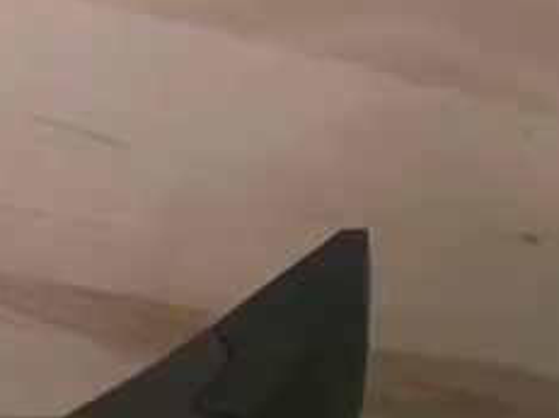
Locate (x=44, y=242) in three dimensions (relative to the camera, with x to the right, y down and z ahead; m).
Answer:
(-0.039, 0.005, 0.144)

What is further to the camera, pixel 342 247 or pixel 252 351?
pixel 342 247

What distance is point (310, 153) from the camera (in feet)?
0.438

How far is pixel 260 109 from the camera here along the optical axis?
0.134 m

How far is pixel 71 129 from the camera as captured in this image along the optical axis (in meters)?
0.141

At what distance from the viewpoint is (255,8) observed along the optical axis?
13.2 centimetres

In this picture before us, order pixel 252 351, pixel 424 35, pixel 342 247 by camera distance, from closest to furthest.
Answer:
pixel 252 351
pixel 342 247
pixel 424 35

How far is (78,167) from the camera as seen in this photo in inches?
5.58

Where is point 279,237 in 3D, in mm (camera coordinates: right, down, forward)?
(1, 5, 136)

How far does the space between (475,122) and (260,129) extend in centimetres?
3.6

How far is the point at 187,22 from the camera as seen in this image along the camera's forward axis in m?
0.135

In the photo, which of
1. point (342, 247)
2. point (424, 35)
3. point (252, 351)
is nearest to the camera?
point (252, 351)

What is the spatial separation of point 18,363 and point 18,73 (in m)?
0.049

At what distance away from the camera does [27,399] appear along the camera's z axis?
0.148m

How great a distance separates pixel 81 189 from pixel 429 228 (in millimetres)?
59

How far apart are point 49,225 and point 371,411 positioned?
0.063 meters

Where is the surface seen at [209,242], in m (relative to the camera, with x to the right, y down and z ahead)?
(-0.011, 0.005, 0.139)

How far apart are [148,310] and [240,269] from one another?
0.056ft

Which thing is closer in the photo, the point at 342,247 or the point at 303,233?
the point at 342,247

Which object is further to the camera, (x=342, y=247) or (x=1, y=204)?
(x=1, y=204)

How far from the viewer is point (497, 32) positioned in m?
0.125

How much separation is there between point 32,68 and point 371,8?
5.8cm

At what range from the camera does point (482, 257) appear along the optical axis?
0.425 feet
